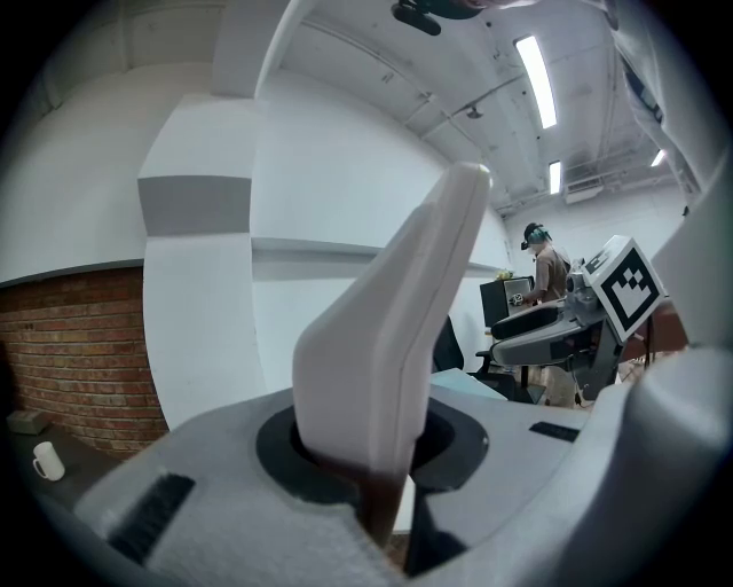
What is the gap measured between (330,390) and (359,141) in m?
1.532

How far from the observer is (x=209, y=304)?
466 millimetres

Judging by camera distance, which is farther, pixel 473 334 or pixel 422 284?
pixel 473 334

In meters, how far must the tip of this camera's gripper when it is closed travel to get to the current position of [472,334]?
2.319

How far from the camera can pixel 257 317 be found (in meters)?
0.716

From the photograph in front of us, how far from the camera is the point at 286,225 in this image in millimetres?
689

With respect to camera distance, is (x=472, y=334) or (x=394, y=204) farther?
(x=472, y=334)

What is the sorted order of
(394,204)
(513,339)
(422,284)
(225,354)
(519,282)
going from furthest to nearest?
1. (519,282)
2. (394,204)
3. (225,354)
4. (513,339)
5. (422,284)

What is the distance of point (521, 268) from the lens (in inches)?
137.94

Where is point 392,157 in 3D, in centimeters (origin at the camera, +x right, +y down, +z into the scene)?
(21.8, -113.9, 126.1)

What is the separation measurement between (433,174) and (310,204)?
63.50 inches

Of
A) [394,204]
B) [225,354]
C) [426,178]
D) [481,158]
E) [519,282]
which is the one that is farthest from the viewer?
[481,158]

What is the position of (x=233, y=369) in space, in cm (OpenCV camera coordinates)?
(-45.7, 27.1, 47.4)

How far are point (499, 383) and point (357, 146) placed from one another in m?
2.031

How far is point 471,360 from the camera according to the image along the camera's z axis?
1859 mm

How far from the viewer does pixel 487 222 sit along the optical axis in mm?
2753

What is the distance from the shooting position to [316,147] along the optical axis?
2.740 feet

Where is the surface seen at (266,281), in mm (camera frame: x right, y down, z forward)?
(-481, -44, 761)

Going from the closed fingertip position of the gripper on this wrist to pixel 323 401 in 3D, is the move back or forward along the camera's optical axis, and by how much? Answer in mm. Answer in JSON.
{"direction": "back", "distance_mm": 54}

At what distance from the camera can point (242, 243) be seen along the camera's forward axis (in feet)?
1.825

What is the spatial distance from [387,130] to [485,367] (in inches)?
93.43

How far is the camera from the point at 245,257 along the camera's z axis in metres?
0.560

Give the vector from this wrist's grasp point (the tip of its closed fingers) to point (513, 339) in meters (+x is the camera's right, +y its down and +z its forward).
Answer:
(0.141, -0.003, 0.032)

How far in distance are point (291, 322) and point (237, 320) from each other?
0.304m

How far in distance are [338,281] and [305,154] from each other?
2.474 feet

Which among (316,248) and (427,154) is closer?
(316,248)

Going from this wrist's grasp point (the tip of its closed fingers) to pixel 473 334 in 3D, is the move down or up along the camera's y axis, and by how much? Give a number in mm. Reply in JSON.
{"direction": "down", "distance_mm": 505}
